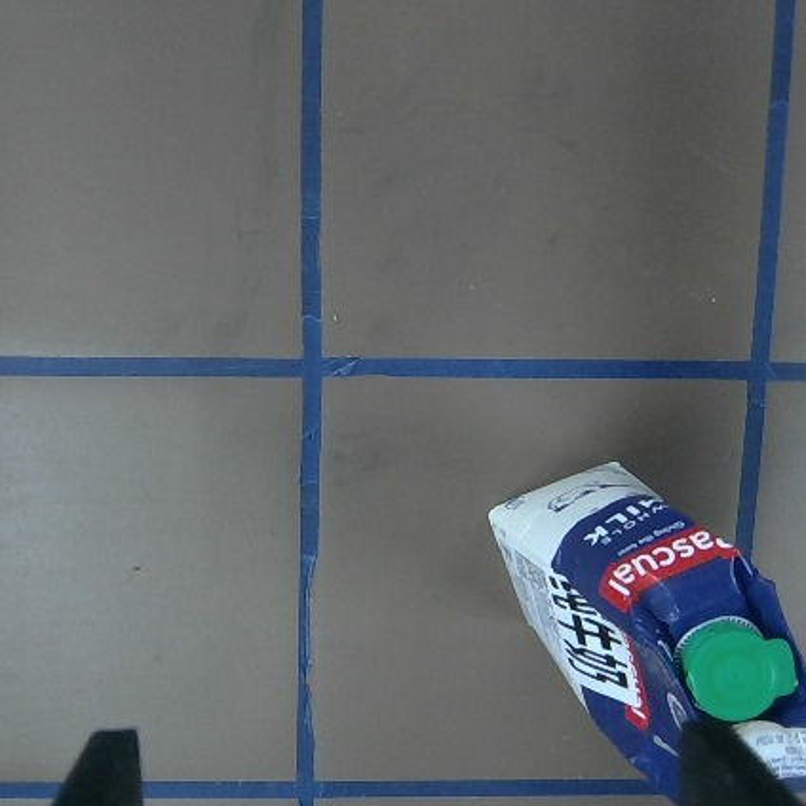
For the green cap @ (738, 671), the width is 4 cm.
